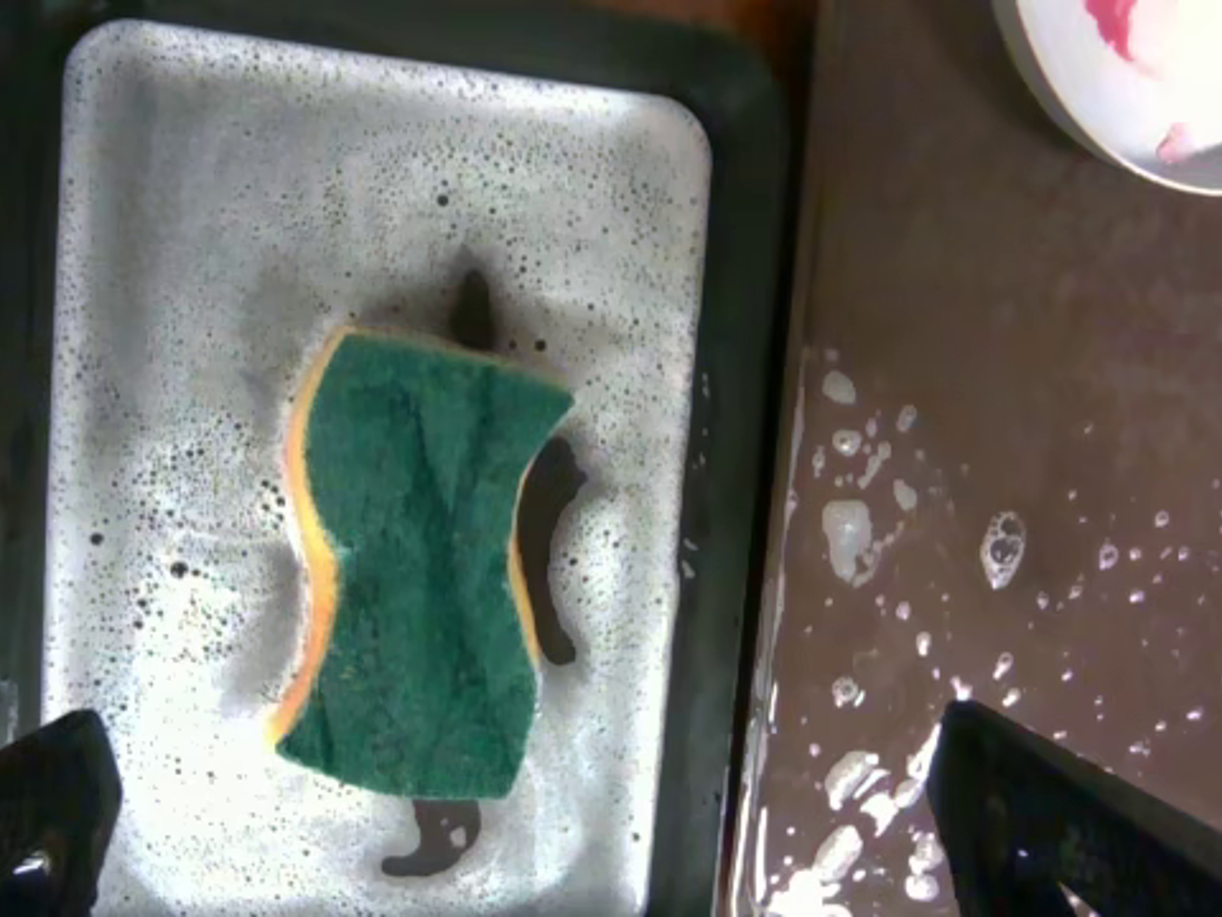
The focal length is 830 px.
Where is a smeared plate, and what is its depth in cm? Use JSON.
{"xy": [1190, 90], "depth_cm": 27.7}
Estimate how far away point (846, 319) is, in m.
0.260
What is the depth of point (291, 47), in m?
0.216
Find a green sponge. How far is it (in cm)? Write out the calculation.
Position in the image: (428, 574)
Edge pixels: (385, 792), (438, 342)
Size in pixels = sqrt((438 - 385)^2 + (792 - 342)^2) = 453 px
Physical size: about 11.6 cm
Distance = focal length * physical size / size in pixels = 830 * 11.6 / 453 = 21.3 cm
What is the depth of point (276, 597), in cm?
22.8
